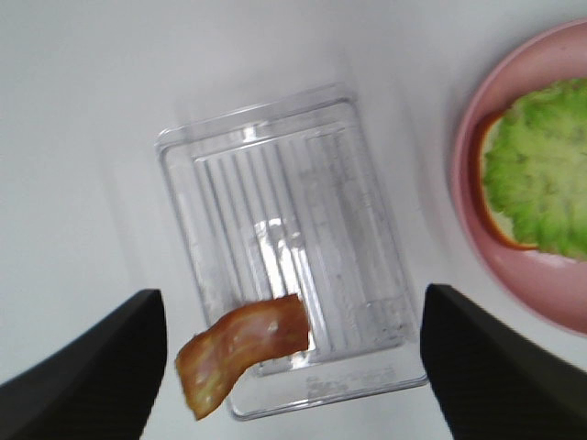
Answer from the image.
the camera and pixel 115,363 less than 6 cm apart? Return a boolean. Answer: False
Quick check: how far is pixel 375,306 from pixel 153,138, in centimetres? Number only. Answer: 20.6
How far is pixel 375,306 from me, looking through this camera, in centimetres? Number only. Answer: 33.1
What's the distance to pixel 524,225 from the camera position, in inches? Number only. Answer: 11.6
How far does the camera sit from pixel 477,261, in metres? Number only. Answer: 0.326
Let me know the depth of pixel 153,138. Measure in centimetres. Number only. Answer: 34.1
